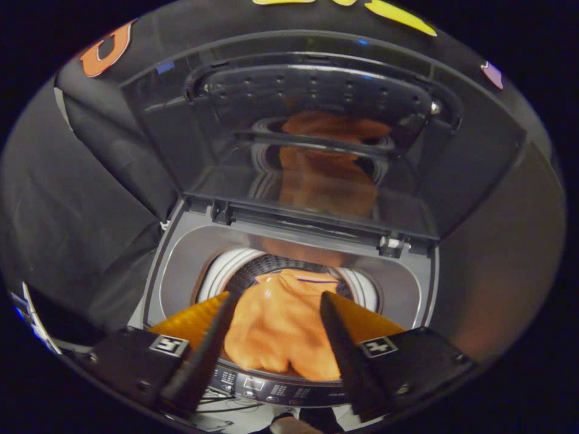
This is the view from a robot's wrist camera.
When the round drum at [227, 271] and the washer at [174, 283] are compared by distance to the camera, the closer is the washer.
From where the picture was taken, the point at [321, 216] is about 0.196 metres away.
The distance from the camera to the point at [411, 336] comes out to 0.064 metres.
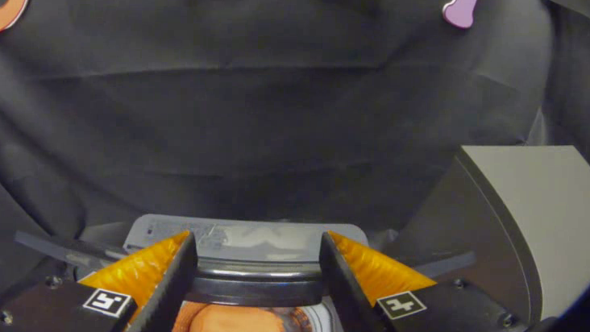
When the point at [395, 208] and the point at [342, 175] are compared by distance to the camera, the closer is the point at [342, 175].
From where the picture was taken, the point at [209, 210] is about 0.507 metres away.
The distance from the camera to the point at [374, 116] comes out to 0.419 metres.
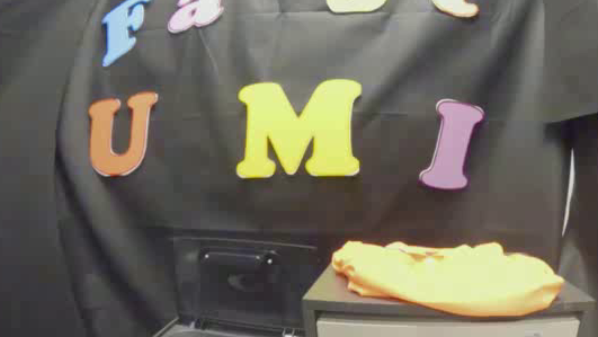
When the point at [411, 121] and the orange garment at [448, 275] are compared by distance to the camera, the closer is the orange garment at [448, 275].
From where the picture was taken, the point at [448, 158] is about 0.954 metres away.
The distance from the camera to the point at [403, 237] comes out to 0.981 metres.
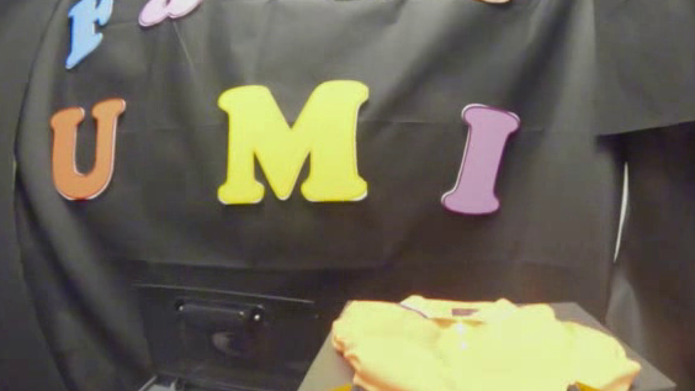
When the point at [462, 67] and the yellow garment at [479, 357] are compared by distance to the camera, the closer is the yellow garment at [479, 357].
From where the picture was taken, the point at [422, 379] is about 0.310 metres away.
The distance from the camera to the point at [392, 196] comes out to 0.892 metres.
